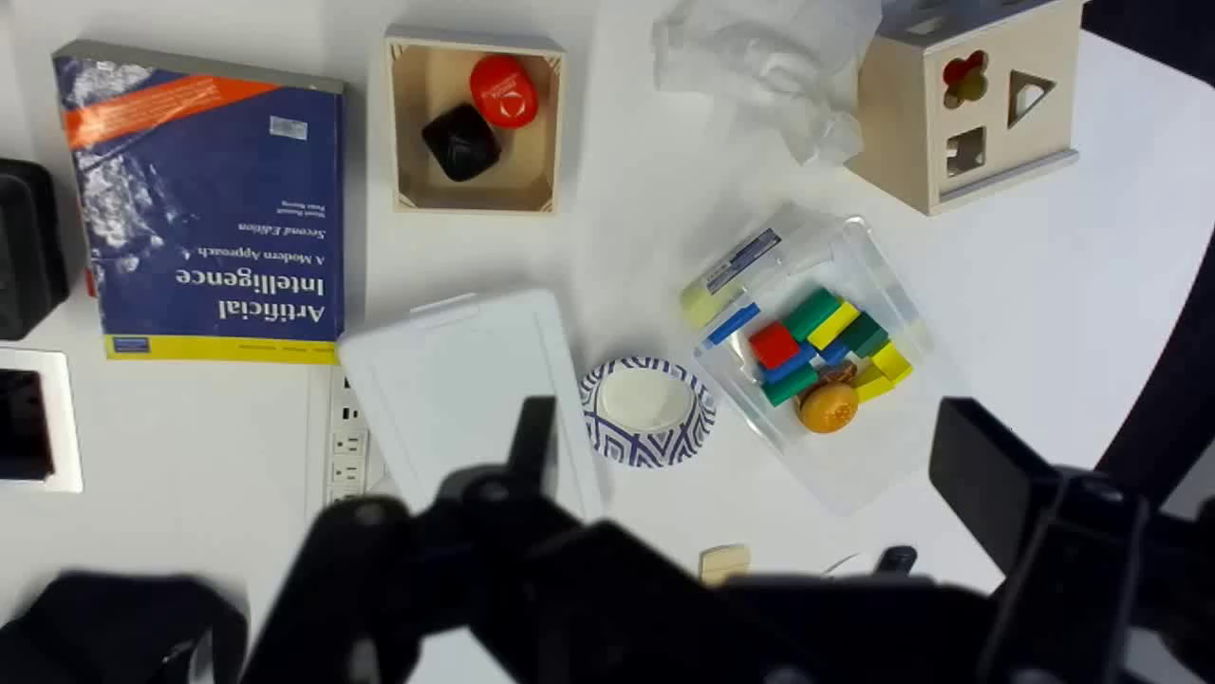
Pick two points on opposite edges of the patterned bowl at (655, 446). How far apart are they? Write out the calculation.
True size ≈ 14.8 cm
Opposite edges: (587, 426), (713, 396)
Size in the image = √((713 - 587)² + (426 - 396)²) = 130 px
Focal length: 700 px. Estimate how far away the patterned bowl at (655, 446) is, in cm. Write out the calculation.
Distance from the camera = focal length · true size / size in the image = 700 · 14.8 / 130 = 79.7 cm
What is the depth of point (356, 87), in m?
0.57
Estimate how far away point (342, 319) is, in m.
0.63
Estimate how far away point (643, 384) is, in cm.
77.4
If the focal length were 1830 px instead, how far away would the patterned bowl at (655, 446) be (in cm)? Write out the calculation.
Distance from the camera = focal length · true size / size in the image = 1830 · 14.8 / 130 = 208.3 cm
